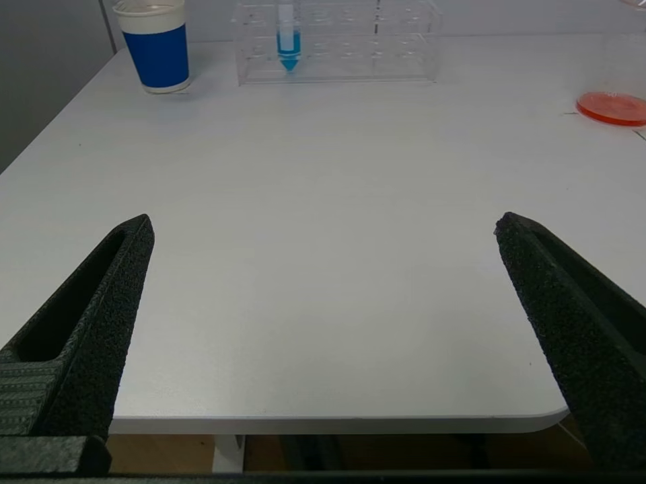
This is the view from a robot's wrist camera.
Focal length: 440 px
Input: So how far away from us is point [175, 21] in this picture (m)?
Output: 0.479m, roughly.
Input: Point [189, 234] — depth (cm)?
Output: I'd say 32.5cm.
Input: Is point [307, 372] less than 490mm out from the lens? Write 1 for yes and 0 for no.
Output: 1
